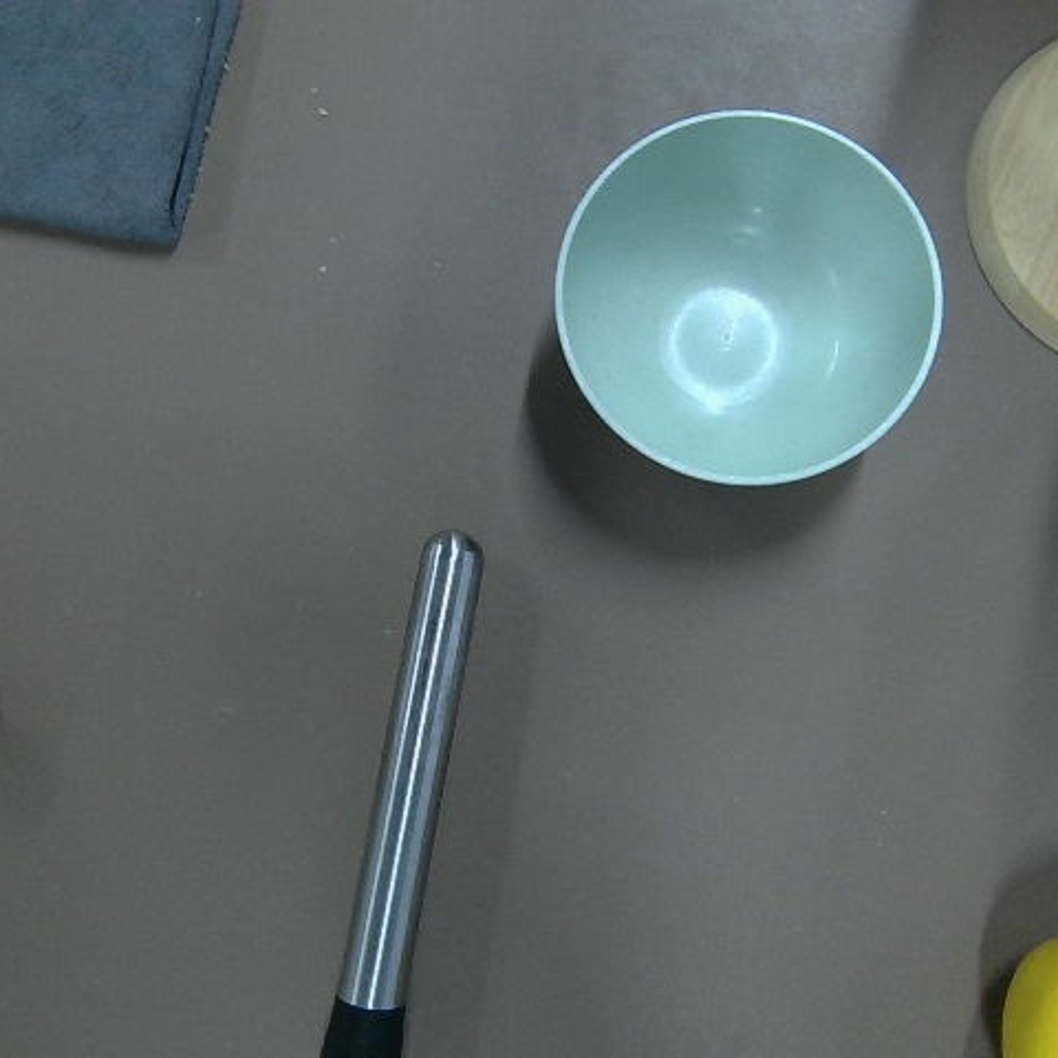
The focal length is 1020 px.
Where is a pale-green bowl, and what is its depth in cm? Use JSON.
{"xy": [750, 296], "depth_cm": 39.8}
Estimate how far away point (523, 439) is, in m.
0.404
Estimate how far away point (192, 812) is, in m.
0.390
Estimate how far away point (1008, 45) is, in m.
0.420
